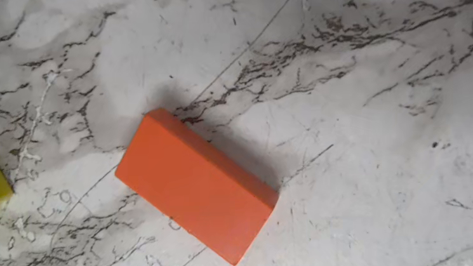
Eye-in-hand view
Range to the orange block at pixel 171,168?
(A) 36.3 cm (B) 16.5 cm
(B)
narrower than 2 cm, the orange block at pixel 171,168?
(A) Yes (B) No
(B)
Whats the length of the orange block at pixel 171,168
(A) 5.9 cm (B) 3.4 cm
(A)
